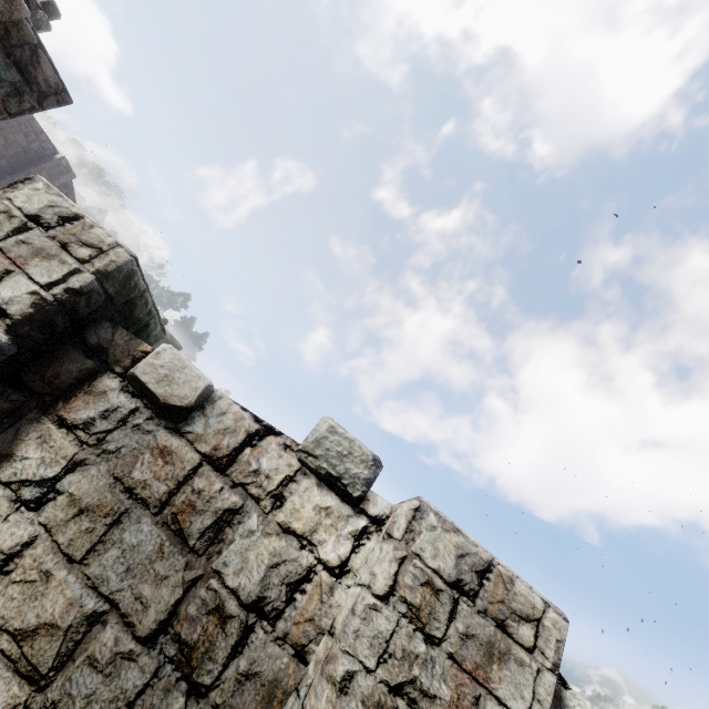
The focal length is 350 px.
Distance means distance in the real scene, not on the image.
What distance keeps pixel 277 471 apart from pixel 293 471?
121mm

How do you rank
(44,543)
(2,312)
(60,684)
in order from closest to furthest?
(60,684), (44,543), (2,312)

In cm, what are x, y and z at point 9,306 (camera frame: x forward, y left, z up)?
(252, 245, 34)

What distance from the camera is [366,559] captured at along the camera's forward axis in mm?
2637

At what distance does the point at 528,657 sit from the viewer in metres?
2.24

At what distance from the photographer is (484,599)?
233 centimetres

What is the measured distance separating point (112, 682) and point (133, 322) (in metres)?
2.72

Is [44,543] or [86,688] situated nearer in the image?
[86,688]

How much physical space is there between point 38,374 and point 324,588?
2675 mm

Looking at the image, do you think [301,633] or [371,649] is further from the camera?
[301,633]

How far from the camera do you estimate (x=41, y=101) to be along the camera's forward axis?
427cm

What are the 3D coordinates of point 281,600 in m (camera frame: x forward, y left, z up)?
(2.40, 0.49, -1.67)

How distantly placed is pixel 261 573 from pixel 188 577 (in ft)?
1.54

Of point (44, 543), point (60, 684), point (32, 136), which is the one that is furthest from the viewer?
point (32, 136)

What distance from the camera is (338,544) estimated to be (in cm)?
264

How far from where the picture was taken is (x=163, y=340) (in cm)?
1430

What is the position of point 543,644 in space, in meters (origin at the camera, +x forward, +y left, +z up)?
(2.29, -1.22, -1.87)

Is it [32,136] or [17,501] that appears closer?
[17,501]

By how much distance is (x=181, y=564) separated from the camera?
7.76ft

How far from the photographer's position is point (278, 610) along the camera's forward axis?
7.77 ft

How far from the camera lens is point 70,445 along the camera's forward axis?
8.34ft

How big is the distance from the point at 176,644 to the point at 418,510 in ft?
5.62

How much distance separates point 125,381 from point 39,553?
3.98 ft
